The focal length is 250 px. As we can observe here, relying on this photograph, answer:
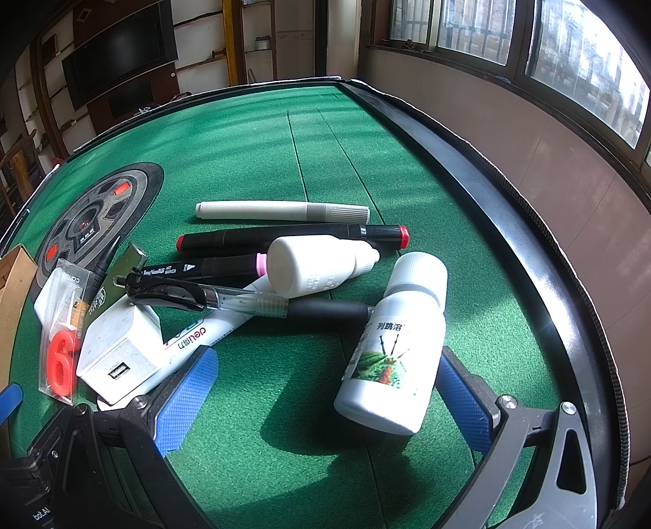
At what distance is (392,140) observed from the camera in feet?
0.864

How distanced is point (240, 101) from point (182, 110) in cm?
15.6

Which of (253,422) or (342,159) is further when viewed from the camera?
(342,159)

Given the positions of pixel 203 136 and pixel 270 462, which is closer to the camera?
pixel 270 462

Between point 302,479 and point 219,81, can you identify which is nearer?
point 302,479

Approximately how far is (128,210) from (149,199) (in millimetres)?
25

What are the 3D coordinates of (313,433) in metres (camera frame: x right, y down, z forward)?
(-0.005, 0.069, 0.094)

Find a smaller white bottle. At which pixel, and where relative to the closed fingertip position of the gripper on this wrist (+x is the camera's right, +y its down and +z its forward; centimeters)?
(322, 263), offset (-0.2, -4.1, -2.5)

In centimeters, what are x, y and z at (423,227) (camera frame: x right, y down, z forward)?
(7.2, -3.4, 17.0)

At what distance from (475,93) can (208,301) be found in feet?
3.931

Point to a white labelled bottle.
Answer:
(395, 350)

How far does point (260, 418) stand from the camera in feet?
0.318

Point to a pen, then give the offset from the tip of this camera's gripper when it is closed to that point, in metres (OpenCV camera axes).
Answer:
[228,301], offset (-0.044, -0.024, -0.023)

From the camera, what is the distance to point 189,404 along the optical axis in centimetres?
7.8

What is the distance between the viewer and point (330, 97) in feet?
1.273

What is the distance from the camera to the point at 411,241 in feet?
0.532

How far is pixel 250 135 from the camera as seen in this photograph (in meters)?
0.274

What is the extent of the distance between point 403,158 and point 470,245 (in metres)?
0.128

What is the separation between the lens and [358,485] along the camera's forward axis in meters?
0.078

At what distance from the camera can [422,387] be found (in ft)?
0.254
